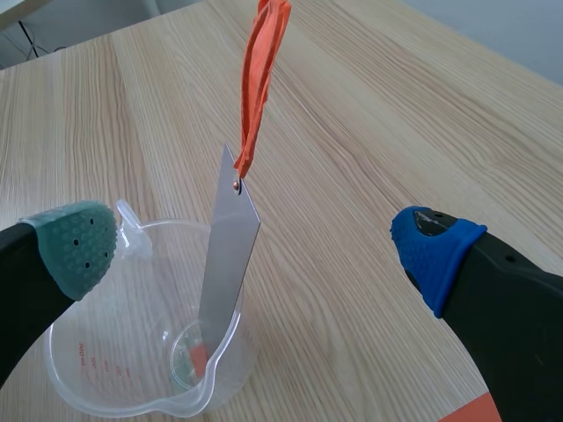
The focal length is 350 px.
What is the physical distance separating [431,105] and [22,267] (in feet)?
1.192

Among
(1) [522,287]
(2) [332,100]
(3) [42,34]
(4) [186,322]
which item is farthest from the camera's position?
(3) [42,34]

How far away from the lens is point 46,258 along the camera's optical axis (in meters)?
0.083

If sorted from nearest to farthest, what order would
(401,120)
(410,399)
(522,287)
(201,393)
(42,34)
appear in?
(522,287), (201,393), (410,399), (401,120), (42,34)

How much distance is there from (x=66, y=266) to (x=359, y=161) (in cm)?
26.5

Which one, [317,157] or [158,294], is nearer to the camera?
[158,294]

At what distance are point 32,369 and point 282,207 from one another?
216 millimetres

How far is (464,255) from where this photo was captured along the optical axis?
8.4 centimetres

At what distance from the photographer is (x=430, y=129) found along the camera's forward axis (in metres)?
0.328

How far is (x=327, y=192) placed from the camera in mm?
299

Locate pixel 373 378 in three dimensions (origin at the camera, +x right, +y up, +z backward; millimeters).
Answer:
(52, -102, -206)

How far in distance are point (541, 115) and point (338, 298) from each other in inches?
10.40

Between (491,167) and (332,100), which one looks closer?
(491,167)

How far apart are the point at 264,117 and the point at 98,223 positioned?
29.6 centimetres

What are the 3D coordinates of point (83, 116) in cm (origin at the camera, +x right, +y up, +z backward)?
(-25.6, 11.7, -42.8)

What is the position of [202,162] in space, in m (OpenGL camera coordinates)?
(-0.084, 0.047, -0.345)

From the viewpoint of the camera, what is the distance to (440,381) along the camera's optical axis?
0.199m

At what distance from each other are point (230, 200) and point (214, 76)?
354 mm

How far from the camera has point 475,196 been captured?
275 mm

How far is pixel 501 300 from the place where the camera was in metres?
0.073

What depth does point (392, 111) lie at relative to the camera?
352 mm

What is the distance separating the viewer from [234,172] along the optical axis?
0.421 feet

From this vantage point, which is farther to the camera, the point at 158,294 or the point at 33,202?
the point at 33,202
